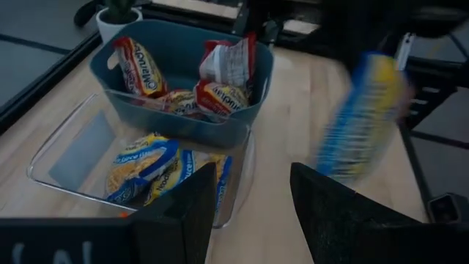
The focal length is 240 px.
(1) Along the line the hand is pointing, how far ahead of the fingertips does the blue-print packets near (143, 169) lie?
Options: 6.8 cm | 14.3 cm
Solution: 14.3 cm
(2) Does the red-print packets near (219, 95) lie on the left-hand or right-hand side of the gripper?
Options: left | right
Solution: left
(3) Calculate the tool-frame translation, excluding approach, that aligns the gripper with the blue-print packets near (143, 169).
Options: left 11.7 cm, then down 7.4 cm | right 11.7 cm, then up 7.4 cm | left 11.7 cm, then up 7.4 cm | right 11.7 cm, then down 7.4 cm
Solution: left 11.7 cm, then down 7.4 cm
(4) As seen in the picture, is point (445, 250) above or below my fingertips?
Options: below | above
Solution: below
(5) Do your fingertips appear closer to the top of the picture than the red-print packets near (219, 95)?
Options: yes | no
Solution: no
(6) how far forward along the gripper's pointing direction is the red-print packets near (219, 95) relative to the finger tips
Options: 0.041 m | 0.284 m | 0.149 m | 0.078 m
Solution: 0.284 m
